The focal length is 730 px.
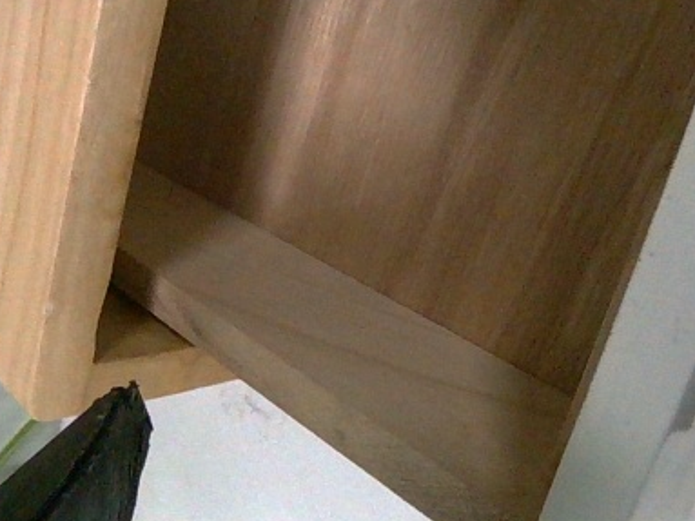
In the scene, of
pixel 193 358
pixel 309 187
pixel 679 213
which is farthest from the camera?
pixel 309 187

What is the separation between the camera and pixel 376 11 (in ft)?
0.584

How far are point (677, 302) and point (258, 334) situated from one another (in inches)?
3.40

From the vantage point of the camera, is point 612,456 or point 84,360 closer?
point 612,456

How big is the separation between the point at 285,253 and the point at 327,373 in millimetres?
64

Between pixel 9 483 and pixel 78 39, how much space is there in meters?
0.070

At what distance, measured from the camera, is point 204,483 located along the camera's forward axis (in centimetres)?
43.7

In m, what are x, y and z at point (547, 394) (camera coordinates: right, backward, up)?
(0.042, -0.154, -0.028)

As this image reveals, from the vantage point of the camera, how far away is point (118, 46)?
115 millimetres

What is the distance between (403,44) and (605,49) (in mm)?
50

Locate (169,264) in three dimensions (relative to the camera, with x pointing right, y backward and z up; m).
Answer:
(-0.040, -0.164, -0.001)

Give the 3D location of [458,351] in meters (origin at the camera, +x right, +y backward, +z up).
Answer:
(0.025, -0.164, -0.020)

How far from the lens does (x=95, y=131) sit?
11.8cm

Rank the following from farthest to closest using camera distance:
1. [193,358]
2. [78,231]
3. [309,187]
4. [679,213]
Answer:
[309,187] > [193,358] > [78,231] > [679,213]

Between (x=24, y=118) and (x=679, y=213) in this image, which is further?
(x=24, y=118)

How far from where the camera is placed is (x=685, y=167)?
7.3 cm

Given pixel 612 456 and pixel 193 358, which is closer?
pixel 612 456

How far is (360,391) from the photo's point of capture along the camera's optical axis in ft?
0.437

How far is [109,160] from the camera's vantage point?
0.122 m

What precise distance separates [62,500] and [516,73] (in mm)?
122

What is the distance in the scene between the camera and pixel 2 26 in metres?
0.133

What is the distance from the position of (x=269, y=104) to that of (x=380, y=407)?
0.105 metres

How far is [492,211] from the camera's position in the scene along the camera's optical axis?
0.163 meters
